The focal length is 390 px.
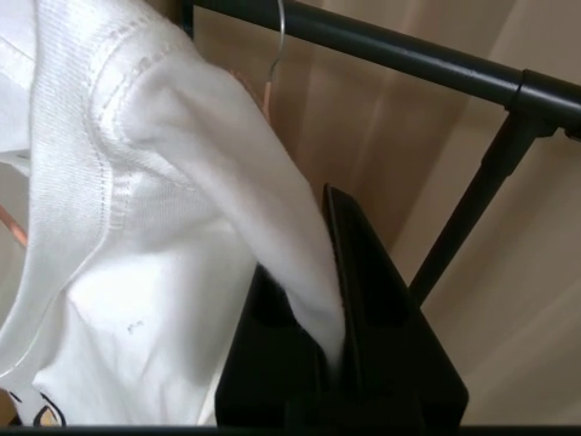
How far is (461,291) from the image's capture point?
651 mm

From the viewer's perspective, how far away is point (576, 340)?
0.601 metres

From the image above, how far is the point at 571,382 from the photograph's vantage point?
66.1 cm

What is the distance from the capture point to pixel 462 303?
26.10 inches

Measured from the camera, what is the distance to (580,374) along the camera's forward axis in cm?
64.3

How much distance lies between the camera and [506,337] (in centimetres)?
65.2

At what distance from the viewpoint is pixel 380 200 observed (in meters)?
0.608

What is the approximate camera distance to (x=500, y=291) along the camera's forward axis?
0.606 meters

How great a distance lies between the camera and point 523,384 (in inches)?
28.25
